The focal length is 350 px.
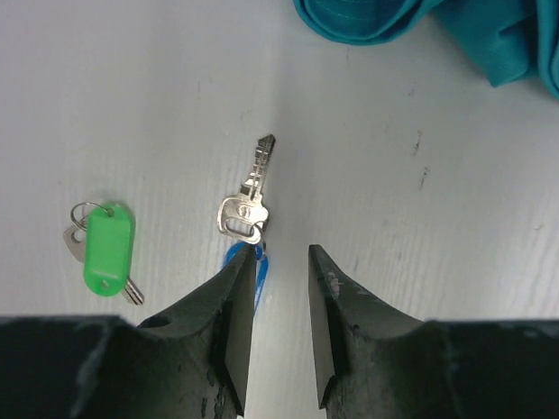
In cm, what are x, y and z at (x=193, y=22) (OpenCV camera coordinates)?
(-3.9, -8.4, 15.7)

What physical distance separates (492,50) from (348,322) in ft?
0.39

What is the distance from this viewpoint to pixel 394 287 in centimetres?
17.1

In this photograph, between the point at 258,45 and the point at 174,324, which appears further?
the point at 258,45

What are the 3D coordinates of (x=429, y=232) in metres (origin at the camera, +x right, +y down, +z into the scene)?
(0.071, 0.011, 0.165)

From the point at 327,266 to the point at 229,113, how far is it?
8.9 cm

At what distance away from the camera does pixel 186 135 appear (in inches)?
6.57

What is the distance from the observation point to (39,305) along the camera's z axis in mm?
190

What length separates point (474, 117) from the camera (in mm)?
154

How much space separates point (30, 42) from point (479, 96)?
0.21 meters

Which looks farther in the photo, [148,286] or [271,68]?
[148,286]

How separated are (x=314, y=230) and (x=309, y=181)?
0.02m

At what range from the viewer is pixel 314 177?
0.542 ft

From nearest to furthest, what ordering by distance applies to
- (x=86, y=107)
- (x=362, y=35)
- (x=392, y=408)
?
(x=392, y=408) → (x=362, y=35) → (x=86, y=107)

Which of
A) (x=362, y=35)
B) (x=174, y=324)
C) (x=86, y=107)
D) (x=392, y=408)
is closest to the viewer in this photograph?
(x=392, y=408)

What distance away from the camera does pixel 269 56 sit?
0.515ft

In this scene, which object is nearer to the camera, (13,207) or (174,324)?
(174,324)

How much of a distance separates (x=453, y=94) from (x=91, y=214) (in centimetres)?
17.9

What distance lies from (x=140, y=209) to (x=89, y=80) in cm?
6.5

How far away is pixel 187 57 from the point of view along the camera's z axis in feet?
0.53

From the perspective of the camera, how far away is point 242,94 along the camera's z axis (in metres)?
0.16

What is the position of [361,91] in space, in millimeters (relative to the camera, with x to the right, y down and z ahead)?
(37, -53, 156)

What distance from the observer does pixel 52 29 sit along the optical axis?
0.16 m
